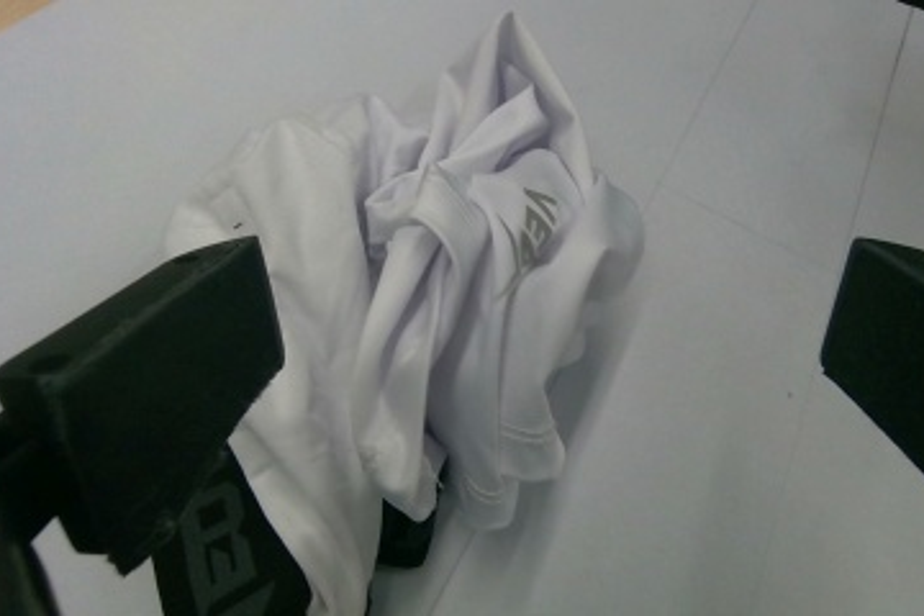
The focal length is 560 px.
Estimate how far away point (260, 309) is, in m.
0.082
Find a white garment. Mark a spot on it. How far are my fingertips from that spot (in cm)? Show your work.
Where the fingertips would meet: at (535, 284), depth ≈ 10.8 cm
White garment: at (447, 232), depth ≈ 13.1 cm
Ahead = object depth - fingertip depth = 13.1 - 10.8 = 2.3 cm
Right of the fingertips ≈ -2.0 cm
Down from the fingertips ≈ -1.3 cm
Straight-line distance = √(ahead² + right² + down²) = √(2.3² + (-2.0)² + (-1.3)²) = 3.3 cm
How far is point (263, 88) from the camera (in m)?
0.264
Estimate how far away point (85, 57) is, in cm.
25.8
